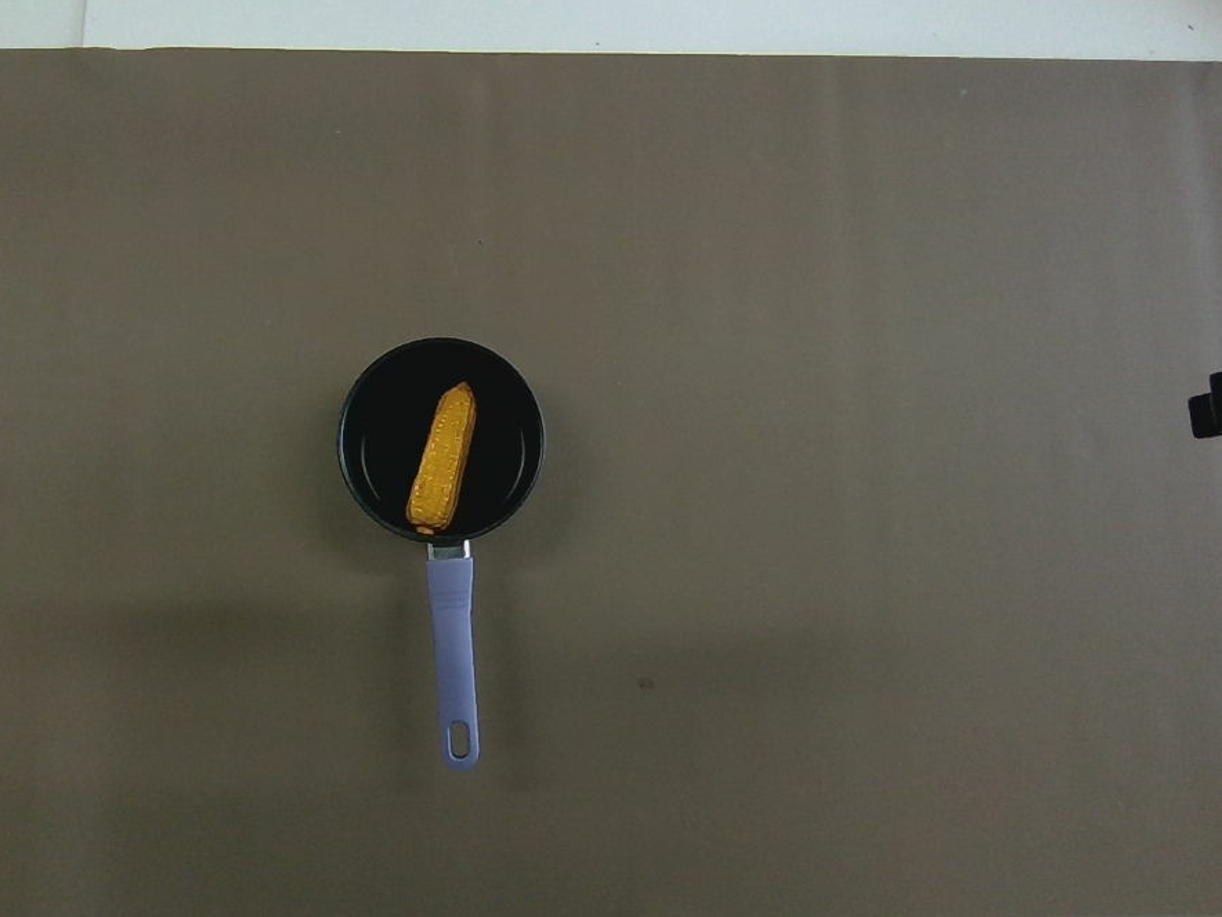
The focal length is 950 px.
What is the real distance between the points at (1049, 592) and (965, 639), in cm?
8.9
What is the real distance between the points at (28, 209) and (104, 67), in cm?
15.9
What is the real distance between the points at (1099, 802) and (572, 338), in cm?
62.9
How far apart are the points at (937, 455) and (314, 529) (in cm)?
58.1
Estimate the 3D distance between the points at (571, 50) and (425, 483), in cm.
45.5
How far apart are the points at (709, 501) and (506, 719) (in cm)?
27.1
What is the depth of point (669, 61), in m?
0.93
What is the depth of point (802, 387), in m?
0.89
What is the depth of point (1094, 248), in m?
0.91
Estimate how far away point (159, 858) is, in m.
0.82
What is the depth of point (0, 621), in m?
0.84
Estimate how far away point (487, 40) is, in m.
0.93
